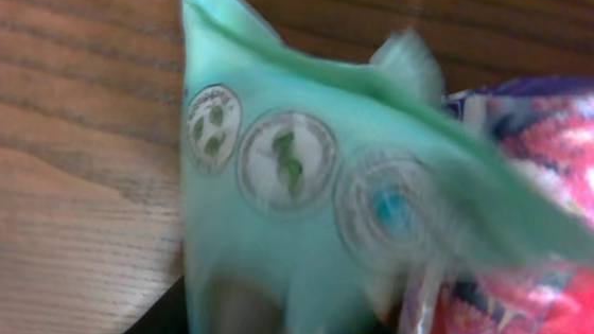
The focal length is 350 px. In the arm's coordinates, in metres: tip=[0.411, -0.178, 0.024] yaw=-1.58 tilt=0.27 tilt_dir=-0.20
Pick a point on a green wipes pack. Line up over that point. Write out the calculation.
Green wipes pack: pixel (345, 188)
Going straight down, the gripper lands at: (254, 283)
Error right in the image ≈ 0.021 m
Error up in the image ≈ 0.030 m
Image right, in the arm's axes = (cos(yaw), sin(yaw)) = (cos(-1.58), sin(-1.58)) = (-0.009, -1.000)
Image up, in the arm's axes = (-sin(yaw), cos(yaw)) = (1.000, -0.009)
Move = error right * image right + error up * image up = 0.021 * (-0.009, -1.000) + 0.030 * (1.000, -0.009) = (0.030, -0.021) m
Goal = tip + move = (0.411, -0.178) + (0.030, -0.021) = (0.441, -0.199) m
Distance to move = sqrt(0.030^2 + (-0.021)^2) = 0.037 m
Already lined up (within 0.02 m)? 0.037 >= 0.02, so no
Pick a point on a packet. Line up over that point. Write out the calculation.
Packet: pixel (520, 310)
Going straight down, the gripper lands at: (254, 283)
Error right in the image ≈ 0.063 m
Error up in the image ≈ 0.002 m
Image right, in the arm's axes = (cos(yaw), sin(yaw)) = (cos(-1.58), sin(-1.58)) = (-0.009, -1.000)
Image up, in the arm's axes = (-sin(yaw), cos(yaw)) = (1.000, -0.009)
Move = error right * image right + error up * image up = 0.063 * (-0.009, -1.000) + 0.002 * (1.000, -0.009) = (0.001, -0.063) m
Goal = tip + move = (0.411, -0.178) + (0.001, -0.063) = (0.412, -0.241) m
Distance to move = sqrt(0.001^2 + (-0.063)^2) = 0.063 m
Already lined up (within 0.02 m)? 0.063 >= 0.02, so no
